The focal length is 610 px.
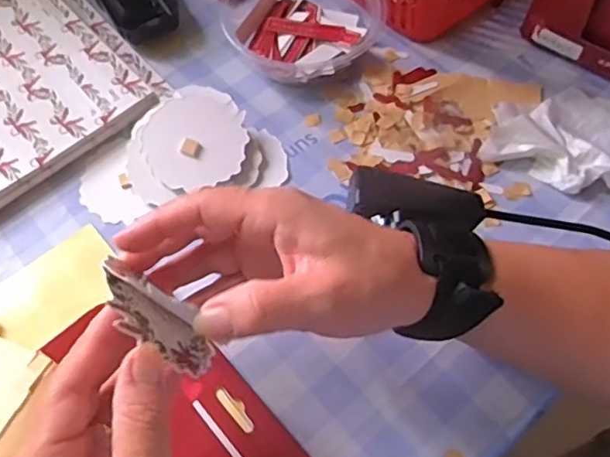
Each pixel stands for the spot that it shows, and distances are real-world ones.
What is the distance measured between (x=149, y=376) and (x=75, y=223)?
0.188 meters

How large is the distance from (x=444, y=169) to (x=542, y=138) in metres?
0.067

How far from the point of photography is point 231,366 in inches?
13.71

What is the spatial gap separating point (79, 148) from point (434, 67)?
0.267 m

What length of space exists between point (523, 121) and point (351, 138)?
11.2 cm

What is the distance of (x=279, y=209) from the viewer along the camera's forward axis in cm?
26.8

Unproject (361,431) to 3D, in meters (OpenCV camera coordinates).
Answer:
(0.029, 0.108, 0.334)

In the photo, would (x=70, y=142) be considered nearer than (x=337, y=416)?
No

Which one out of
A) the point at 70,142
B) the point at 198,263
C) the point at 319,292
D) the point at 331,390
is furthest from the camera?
the point at 70,142

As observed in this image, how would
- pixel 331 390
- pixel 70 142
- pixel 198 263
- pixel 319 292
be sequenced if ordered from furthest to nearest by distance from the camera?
pixel 70 142 > pixel 331 390 > pixel 198 263 > pixel 319 292

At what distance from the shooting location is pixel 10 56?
1.450 feet

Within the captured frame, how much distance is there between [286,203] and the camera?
0.270 m

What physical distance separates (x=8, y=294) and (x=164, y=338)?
159 millimetres

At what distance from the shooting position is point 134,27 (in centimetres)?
44.4

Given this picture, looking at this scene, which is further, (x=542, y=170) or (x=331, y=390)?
(x=542, y=170)

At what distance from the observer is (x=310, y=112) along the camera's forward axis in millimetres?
438

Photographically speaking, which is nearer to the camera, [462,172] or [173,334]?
[173,334]

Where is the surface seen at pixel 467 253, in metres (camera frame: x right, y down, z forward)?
(0.074, 0.011, 0.287)

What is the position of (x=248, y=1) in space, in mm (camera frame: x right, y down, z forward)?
(-46, -184, 479)

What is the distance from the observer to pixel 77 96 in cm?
42.4

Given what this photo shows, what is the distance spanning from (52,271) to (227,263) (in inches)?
5.34

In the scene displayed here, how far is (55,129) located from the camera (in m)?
0.410

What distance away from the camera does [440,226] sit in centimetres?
29.1
